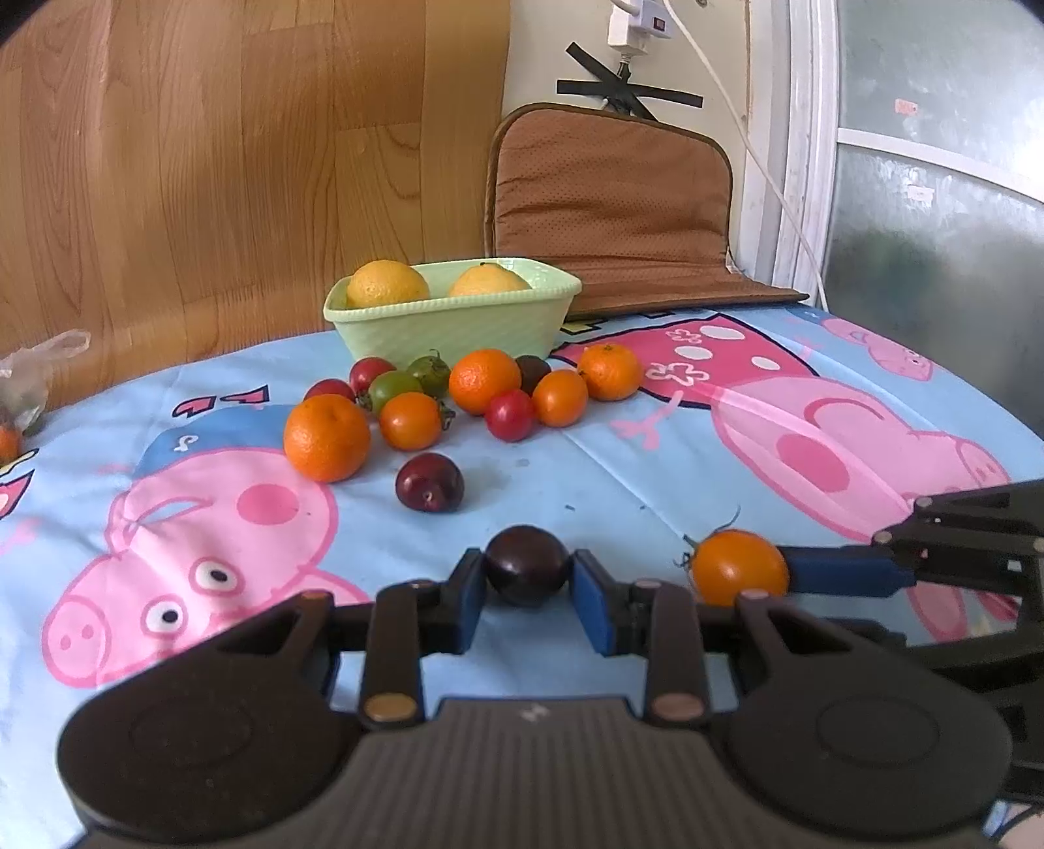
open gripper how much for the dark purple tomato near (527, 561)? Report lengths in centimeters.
2.5

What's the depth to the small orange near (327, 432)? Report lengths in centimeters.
19.8

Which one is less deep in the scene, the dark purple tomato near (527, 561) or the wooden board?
dark purple tomato

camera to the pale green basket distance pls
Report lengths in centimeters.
30.1

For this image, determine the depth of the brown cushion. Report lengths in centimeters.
53.0

